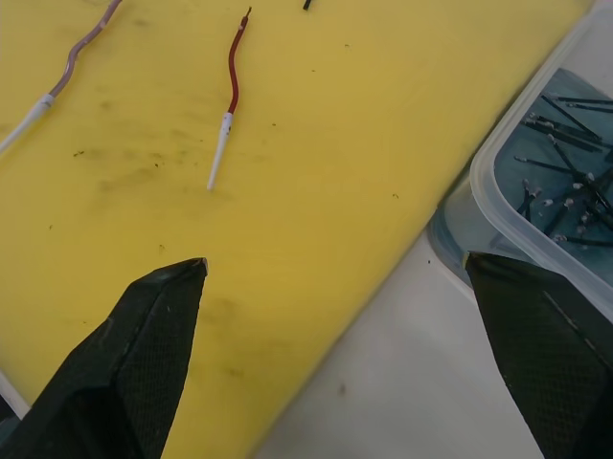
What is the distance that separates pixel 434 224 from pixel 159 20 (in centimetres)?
19.4

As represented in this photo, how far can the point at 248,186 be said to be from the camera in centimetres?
18.2

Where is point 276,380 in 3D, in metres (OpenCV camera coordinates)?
(-0.012, 0.062, 0.148)

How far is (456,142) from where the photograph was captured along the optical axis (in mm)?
219

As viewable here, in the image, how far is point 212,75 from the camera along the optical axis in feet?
0.671

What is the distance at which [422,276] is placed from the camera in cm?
19.5

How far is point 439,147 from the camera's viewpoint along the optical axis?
0.215 metres

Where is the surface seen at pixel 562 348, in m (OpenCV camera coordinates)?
(0.046, 0.022, 0.065)

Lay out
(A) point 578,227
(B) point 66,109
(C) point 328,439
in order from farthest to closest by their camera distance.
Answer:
(A) point 578,227, (B) point 66,109, (C) point 328,439

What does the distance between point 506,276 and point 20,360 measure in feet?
0.542

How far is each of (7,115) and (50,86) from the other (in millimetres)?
24

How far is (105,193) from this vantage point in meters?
0.167

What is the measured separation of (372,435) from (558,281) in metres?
0.119

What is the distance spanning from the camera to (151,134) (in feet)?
0.601

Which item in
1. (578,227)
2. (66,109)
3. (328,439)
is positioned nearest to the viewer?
(328,439)

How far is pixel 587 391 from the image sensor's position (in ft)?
0.197

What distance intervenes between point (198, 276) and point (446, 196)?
0.154m

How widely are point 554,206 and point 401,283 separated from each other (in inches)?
4.34

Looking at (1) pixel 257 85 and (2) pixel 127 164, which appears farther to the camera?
(1) pixel 257 85

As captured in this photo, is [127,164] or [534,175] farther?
[534,175]

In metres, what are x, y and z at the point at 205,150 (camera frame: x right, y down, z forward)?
(-0.050, -0.038, 0.185)

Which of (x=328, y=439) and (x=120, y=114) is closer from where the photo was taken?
(x=328, y=439)

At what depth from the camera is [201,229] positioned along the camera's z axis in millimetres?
169
